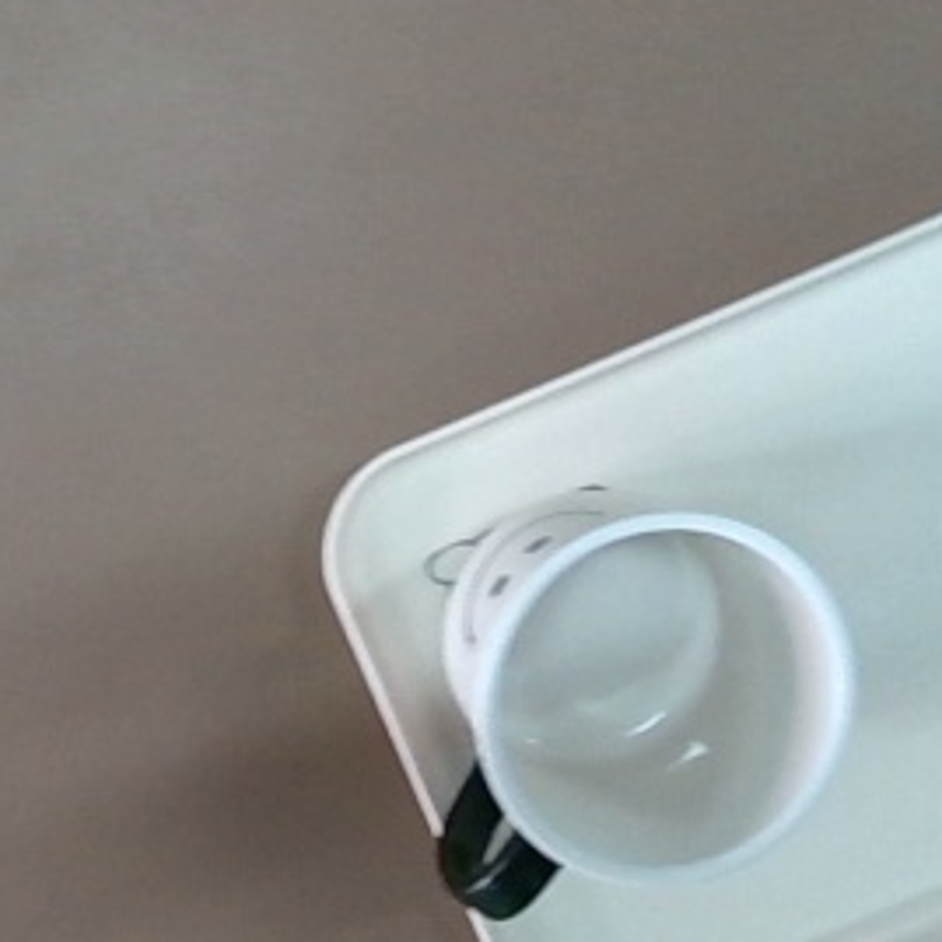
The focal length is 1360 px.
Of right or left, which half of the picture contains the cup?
right

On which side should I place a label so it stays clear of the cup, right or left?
left

